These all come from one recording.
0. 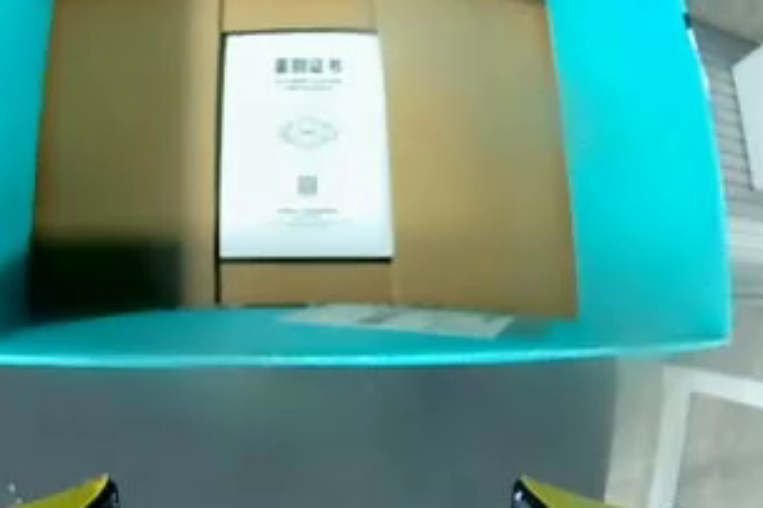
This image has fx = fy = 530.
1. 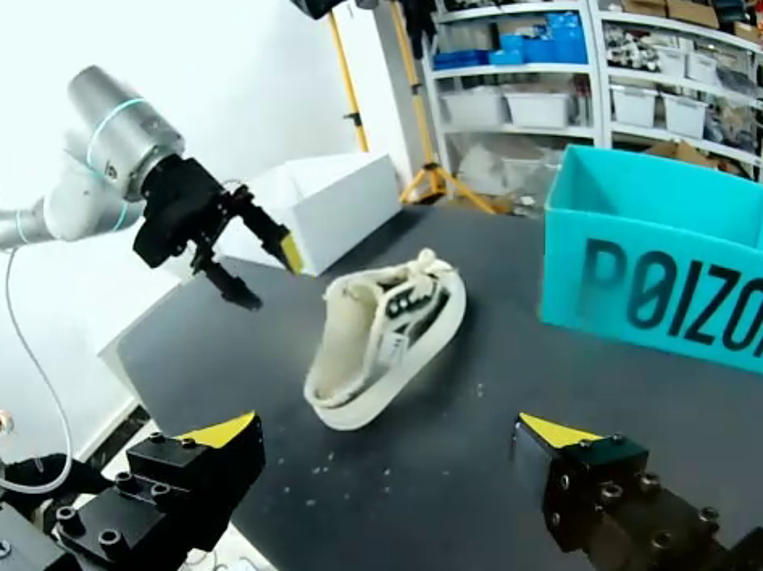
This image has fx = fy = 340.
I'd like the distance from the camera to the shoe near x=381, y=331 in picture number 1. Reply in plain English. 0.345 m or so.
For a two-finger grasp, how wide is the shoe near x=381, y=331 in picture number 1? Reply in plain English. Roughly 0.139 m.
